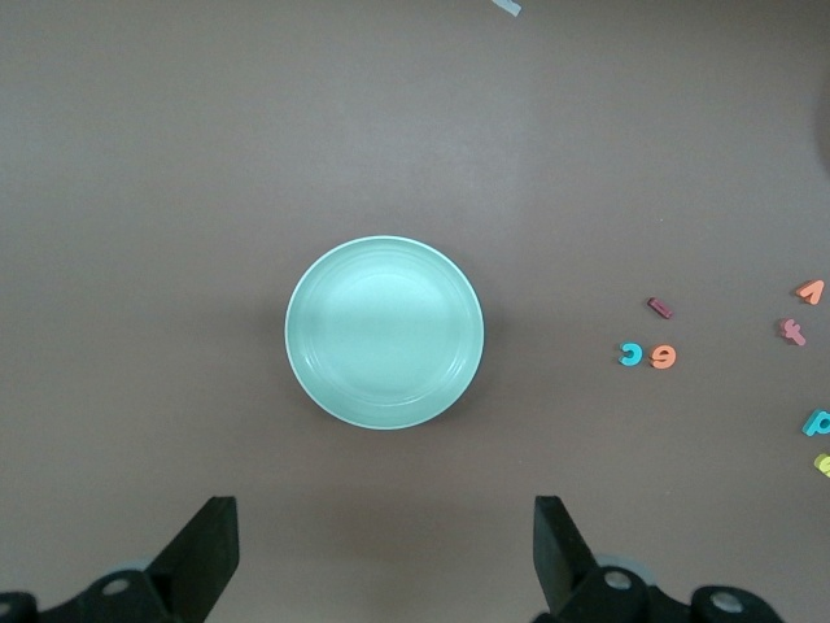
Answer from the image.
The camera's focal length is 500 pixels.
Is the green plate's width bigger than 30 centimeters? True or false? -> false
What distance separates the green plate from the camera in cm? Tell me briefly. -> It's roughly 52.1 centimeters from the lens.
